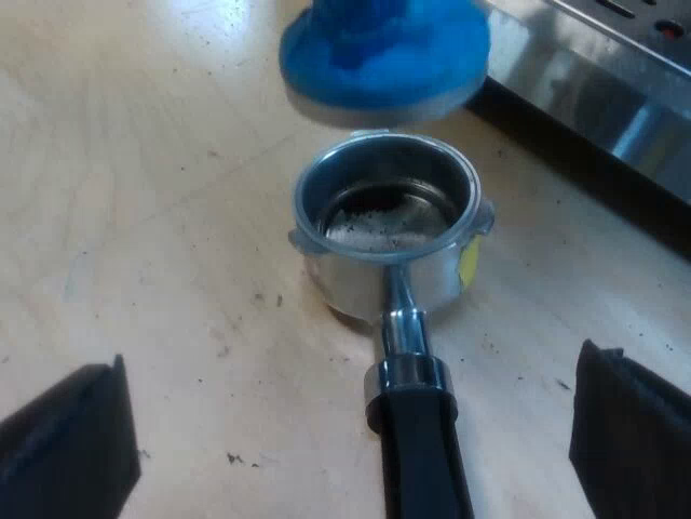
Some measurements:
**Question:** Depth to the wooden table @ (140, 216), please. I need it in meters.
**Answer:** 0.248 meters

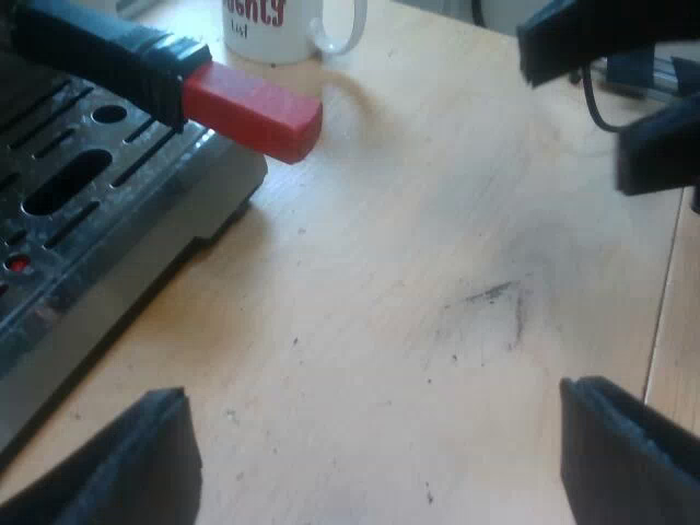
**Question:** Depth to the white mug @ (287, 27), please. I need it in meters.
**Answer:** 0.511 meters

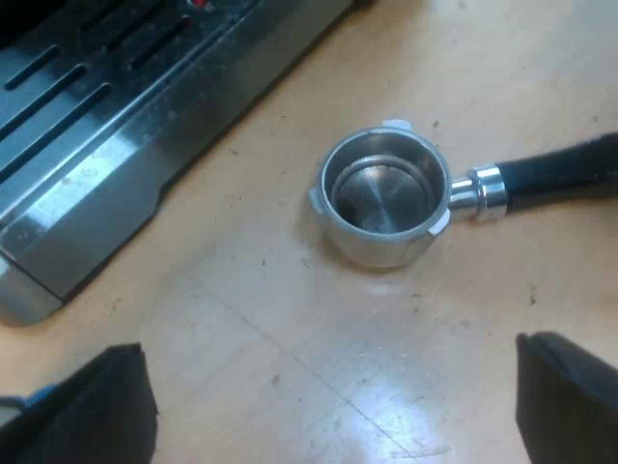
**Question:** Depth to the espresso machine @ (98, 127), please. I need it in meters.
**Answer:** 0.243 meters

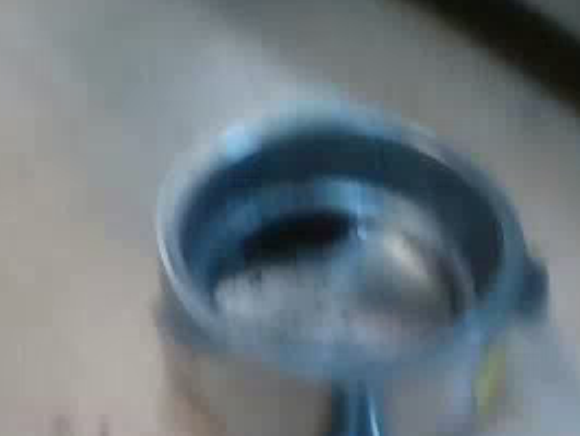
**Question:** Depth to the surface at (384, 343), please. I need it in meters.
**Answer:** 0.247 meters

